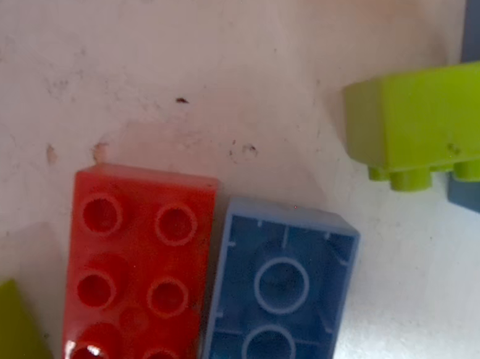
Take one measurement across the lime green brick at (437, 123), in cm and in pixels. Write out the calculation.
Actual span ≈ 2.0 cm
Edges: (430, 70), (445, 170)
Span in the image = √((445 − 430)² + (170 − 70)²) = 101 px
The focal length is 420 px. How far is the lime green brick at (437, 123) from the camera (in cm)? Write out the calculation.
Depth = focal length × actual span / span in the image = 420 × 2.0 / 101 = 8.3 cm
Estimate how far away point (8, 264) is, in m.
0.112
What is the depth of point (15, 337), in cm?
10.4
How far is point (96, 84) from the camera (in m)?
0.108
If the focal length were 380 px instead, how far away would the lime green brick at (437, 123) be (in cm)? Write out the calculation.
Depth = focal length × actual span / span in the image = 380 × 2.0 / 101 = 7.5 cm
